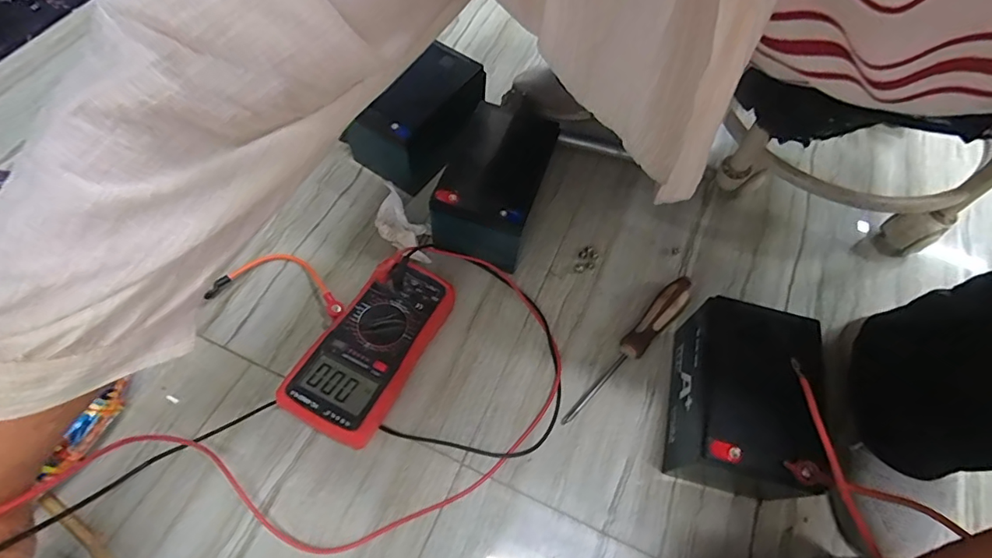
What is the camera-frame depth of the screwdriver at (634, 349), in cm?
52.4
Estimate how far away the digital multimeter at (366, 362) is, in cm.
49.7
